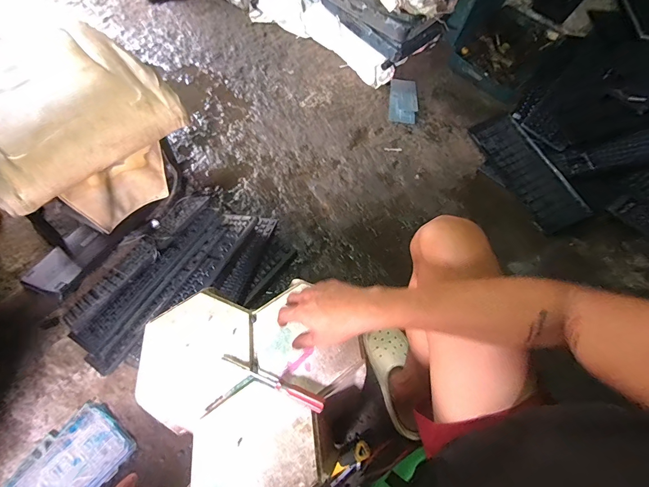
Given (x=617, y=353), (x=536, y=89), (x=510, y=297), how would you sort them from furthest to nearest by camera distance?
(x=536, y=89), (x=510, y=297), (x=617, y=353)

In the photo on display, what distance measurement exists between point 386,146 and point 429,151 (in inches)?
5.73

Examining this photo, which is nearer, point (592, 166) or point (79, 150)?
point (79, 150)

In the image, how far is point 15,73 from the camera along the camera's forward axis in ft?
2.517

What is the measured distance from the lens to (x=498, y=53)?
1.287 m

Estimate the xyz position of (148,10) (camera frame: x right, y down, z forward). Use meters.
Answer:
(-0.763, -1.008, 1.480)

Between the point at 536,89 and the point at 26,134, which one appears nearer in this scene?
the point at 26,134

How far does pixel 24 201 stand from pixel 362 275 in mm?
746

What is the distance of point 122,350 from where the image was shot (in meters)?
0.739

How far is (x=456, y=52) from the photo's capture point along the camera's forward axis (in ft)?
4.226

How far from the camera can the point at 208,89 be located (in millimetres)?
1270

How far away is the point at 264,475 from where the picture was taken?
51.1 cm

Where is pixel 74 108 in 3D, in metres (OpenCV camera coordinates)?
(-0.524, -0.283, 0.715)

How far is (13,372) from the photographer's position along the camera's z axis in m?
0.749

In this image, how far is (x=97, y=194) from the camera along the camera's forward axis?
81.1cm

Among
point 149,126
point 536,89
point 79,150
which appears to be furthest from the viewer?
point 536,89

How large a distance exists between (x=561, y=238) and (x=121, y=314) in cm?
120.6

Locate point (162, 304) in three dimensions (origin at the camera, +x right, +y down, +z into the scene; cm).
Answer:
(-37.9, 14.2, 79.8)

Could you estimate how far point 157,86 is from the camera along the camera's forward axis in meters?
0.763

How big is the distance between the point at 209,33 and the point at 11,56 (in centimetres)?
80.7

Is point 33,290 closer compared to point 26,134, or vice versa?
point 26,134

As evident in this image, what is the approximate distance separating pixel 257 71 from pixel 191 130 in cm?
38.0

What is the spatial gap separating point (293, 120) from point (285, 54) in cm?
36.7
